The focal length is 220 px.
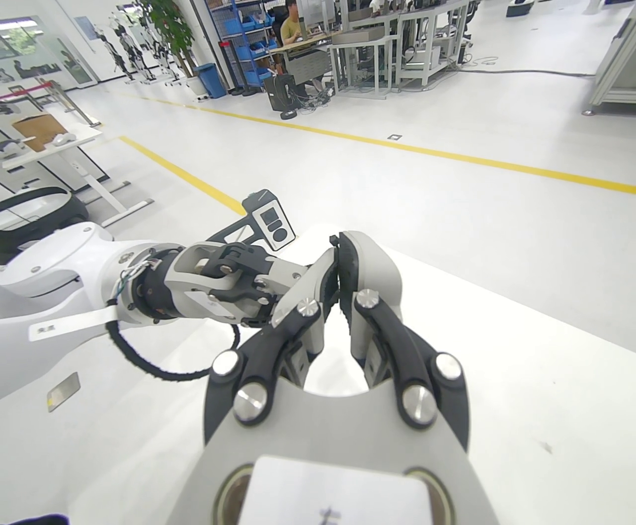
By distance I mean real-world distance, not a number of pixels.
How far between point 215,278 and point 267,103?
4.690 metres

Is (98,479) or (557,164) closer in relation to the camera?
(98,479)

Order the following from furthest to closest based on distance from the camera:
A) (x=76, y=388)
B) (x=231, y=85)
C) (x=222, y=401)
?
(x=231, y=85) > (x=76, y=388) > (x=222, y=401)

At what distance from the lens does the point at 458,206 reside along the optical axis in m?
1.535

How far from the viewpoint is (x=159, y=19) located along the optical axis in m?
3.742

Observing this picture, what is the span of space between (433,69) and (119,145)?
4.916 metres

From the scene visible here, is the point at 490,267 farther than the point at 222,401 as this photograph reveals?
Yes

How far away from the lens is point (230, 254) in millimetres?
153

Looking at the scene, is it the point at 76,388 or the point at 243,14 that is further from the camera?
the point at 243,14

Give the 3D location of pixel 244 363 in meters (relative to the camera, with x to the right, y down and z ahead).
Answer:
(-0.029, 0.037, 0.069)

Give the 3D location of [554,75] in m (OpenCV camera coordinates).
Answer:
(2.724, -2.122, 2.760)

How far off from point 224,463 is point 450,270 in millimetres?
1345

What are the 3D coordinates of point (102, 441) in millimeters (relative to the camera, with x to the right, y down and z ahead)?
(-348, 290, 325)

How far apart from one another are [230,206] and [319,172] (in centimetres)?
87.9

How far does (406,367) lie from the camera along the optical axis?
2.53 inches

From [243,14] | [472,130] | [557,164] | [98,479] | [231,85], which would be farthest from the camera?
[231,85]

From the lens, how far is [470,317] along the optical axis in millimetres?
380

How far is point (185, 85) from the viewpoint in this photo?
5.168 m

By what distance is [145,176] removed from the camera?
2.628m

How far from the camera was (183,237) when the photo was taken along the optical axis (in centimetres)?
176.1

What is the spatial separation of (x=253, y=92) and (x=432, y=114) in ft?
11.947

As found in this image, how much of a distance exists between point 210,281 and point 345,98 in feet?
13.378

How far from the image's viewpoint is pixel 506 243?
1272 mm
